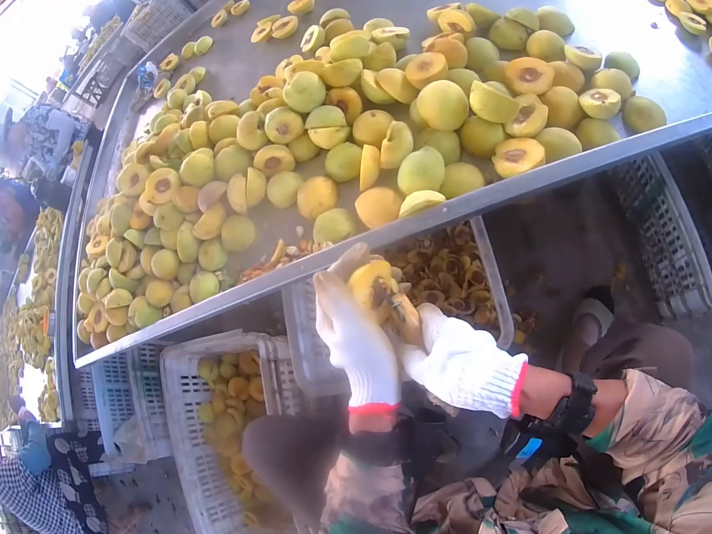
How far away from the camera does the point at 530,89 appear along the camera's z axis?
34.8 cm

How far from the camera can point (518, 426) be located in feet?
0.841

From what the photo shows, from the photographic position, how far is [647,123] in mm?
285

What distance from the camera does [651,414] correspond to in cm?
18.5

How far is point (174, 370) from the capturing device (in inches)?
29.28

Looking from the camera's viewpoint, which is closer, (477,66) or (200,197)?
(477,66)

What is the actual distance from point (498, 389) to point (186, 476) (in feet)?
2.529

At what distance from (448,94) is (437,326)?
0.264m

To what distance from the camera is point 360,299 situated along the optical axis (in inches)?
12.10

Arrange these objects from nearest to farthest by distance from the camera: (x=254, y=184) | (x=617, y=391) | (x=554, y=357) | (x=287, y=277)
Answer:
1. (x=617, y=391)
2. (x=287, y=277)
3. (x=254, y=184)
4. (x=554, y=357)

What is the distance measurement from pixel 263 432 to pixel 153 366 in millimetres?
615

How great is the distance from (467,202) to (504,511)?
14.15 inches

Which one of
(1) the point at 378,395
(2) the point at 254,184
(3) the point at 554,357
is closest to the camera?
(1) the point at 378,395

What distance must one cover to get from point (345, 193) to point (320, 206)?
4.0 centimetres

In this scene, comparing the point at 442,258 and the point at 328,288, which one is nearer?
the point at 328,288

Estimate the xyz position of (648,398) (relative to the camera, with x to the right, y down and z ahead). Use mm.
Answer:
(228, 109, 189)

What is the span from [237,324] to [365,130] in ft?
2.305

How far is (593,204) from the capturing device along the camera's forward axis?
64.5cm

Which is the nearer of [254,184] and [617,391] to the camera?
[617,391]

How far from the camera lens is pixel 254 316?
94.8 cm

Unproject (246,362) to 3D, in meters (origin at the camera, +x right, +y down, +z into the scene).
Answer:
(-0.264, 0.226, 0.782)

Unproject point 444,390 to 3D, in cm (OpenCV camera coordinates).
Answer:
(6.8, 9.8, 25.8)

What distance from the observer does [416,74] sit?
1.296 ft
